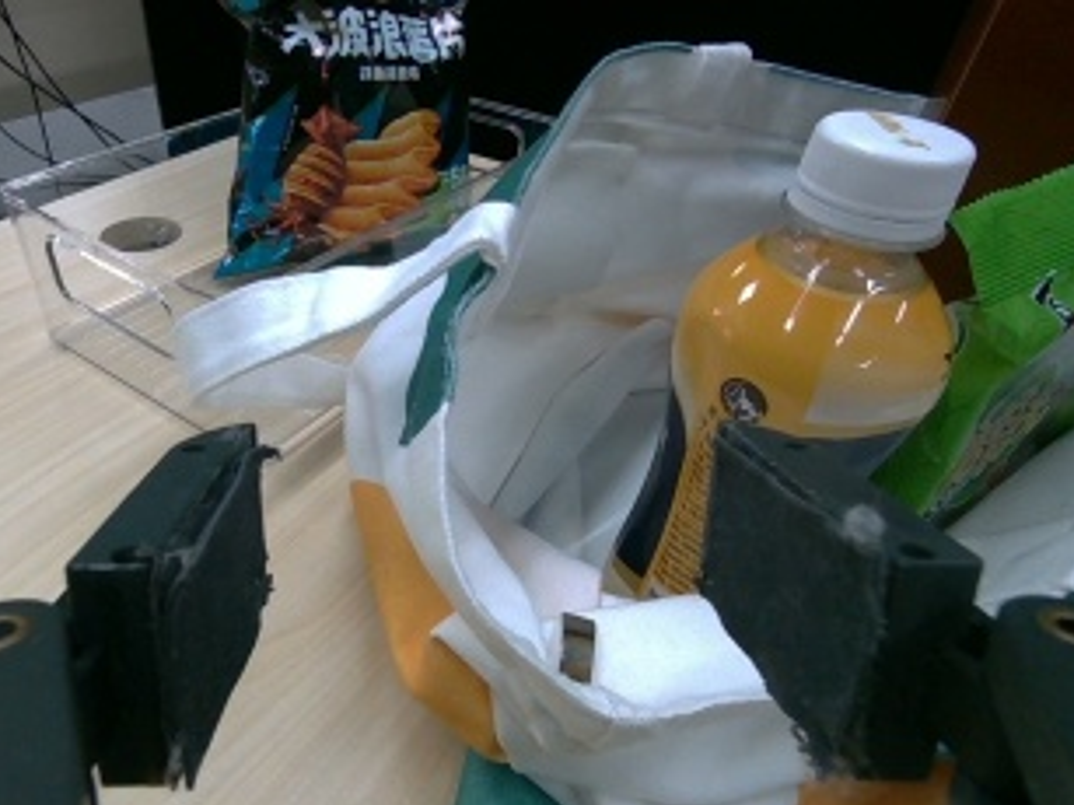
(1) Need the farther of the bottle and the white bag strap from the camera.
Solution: The white bag strap, it's more distant.
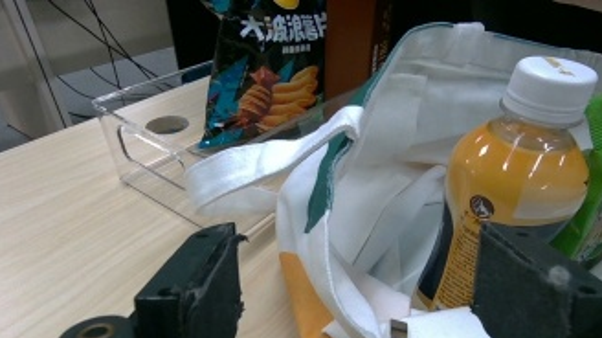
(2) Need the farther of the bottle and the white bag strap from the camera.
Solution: The white bag strap, it's more distant.
